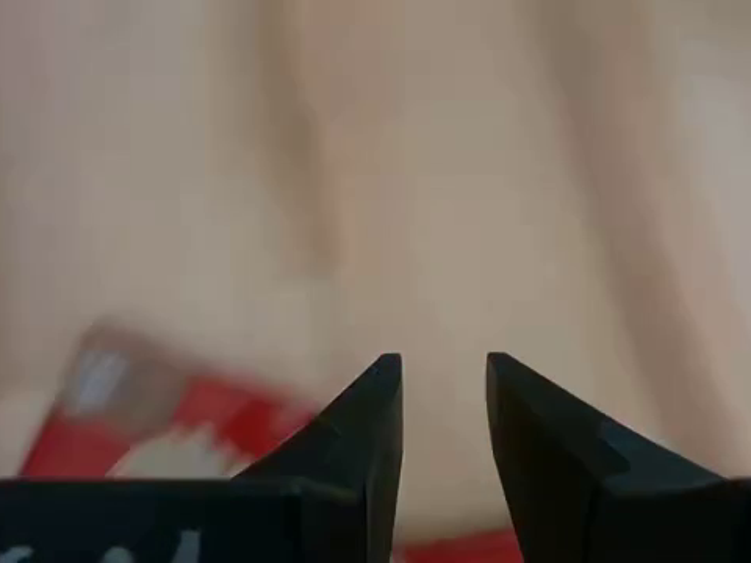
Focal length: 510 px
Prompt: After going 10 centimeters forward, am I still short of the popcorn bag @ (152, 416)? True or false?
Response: False

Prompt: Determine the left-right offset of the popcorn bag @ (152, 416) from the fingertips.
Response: The left/right displacement of the popcorn bag @ (152, 416) relative to the tool tip is 0.102 meters to the left.

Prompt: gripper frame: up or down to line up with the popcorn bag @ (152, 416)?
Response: For pointing at the popcorn bag @ (152, 416), the required vertical shift in the gripper's own frame is down.

